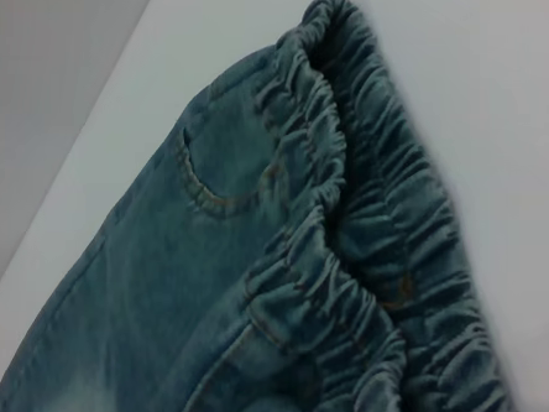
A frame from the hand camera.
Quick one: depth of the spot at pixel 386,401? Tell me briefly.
Estimated at 20.9 cm.
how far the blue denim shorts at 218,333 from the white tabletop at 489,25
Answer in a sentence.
The distance is about 13.6 cm.
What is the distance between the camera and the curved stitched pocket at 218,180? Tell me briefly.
Estimated at 33.6 cm.
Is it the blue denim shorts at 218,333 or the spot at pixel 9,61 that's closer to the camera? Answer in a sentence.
That's the blue denim shorts at 218,333.
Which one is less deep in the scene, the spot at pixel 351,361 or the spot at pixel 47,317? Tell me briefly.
The spot at pixel 351,361.
